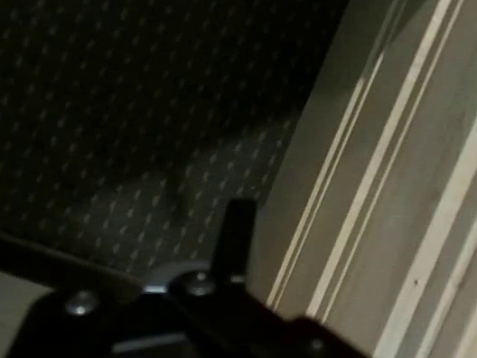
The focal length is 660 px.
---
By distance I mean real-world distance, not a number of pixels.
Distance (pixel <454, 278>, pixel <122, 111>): 0.715 m
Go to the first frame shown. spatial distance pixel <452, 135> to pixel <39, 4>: 0.710 m
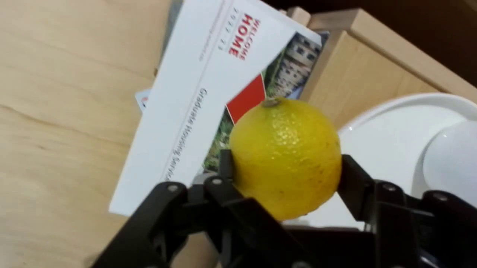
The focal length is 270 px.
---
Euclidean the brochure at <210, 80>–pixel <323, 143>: 0.125 m
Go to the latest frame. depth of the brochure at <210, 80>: 0.235 m
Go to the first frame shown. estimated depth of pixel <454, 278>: 0.253 m
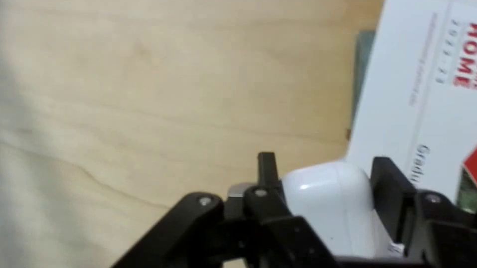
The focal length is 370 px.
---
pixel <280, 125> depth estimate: 0.216 m
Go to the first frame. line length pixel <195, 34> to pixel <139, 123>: 0.141 m
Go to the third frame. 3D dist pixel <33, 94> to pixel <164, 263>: 0.183 m
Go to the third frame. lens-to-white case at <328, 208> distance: 0.152 m
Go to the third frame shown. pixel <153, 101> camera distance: 0.223 m
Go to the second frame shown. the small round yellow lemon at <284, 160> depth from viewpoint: 0.139 m
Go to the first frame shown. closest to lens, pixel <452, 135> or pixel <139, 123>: Pixel <452, 135>
